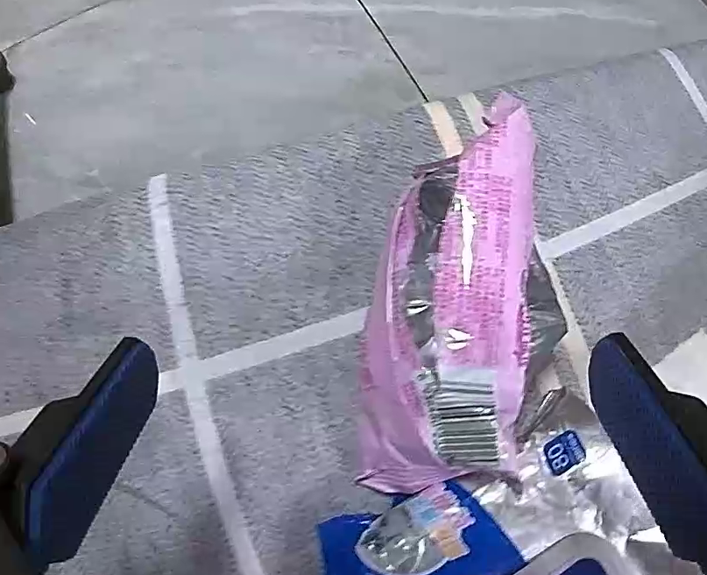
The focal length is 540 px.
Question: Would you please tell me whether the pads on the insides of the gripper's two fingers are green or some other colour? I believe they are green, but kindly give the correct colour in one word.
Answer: Blue

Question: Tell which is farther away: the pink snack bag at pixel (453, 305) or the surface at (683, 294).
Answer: The surface at (683, 294).

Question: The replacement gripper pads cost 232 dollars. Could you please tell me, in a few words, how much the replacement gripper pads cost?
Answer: 232 dollars

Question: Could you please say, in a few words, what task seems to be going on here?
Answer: Picking up a packaged item

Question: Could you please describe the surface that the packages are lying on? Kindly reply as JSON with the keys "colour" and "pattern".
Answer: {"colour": "grey", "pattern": "pale crossing lines"}

